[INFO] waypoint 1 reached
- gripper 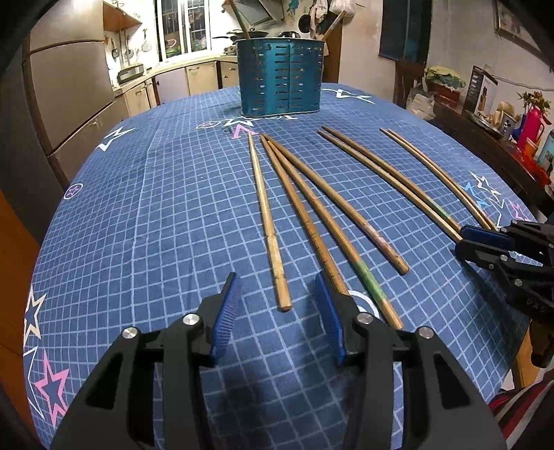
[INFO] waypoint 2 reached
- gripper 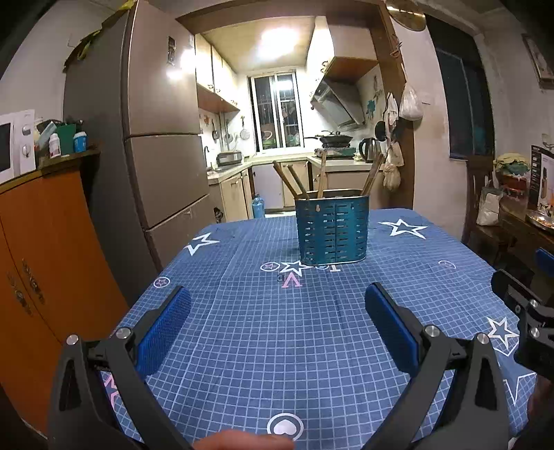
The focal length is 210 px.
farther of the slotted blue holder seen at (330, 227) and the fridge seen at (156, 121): The fridge
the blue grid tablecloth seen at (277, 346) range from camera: 25.6 cm
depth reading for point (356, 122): 187.8 cm
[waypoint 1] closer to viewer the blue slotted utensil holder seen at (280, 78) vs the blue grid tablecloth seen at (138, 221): The blue grid tablecloth
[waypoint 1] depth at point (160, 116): 39.0 cm
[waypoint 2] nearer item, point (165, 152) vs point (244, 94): Point (165, 152)
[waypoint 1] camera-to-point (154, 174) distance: 21.5 cm
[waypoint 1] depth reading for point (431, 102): 113.0 cm
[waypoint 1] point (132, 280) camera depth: 12.7 cm
